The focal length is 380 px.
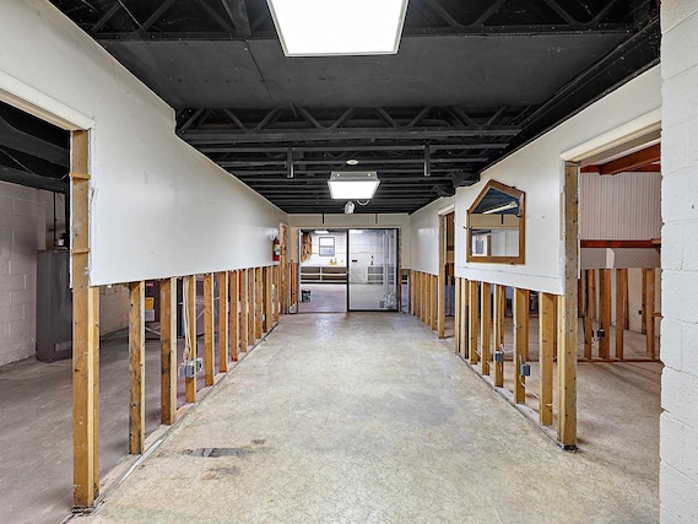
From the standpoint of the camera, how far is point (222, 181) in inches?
170

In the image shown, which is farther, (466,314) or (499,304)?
(466,314)

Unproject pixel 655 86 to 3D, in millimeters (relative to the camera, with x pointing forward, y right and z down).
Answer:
(1968, 1549, -888)

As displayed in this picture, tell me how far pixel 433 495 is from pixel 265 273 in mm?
4994

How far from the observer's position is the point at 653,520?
2001 mm

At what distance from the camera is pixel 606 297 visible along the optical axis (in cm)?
503

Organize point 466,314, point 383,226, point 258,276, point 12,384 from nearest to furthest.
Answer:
point 12,384, point 466,314, point 258,276, point 383,226

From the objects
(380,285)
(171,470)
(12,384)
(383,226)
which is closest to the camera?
(171,470)

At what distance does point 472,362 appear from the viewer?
484cm

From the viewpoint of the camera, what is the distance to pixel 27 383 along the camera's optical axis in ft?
12.8

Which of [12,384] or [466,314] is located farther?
[466,314]

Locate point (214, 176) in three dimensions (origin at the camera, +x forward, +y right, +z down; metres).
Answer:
(4.03, -1.46, -0.93)

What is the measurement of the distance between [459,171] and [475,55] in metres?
2.61

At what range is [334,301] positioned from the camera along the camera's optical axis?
1135 cm

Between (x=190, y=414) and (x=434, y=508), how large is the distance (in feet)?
7.11

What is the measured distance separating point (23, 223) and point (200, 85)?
401 cm

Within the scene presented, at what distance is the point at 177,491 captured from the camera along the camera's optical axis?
2.17m

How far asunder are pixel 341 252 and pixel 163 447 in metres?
14.7

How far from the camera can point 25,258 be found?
189 inches

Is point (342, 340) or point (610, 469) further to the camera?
point (342, 340)

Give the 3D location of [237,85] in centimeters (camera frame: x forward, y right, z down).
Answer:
(253, -76, -120)

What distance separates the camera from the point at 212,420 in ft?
10.2

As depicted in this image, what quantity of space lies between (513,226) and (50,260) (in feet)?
18.7
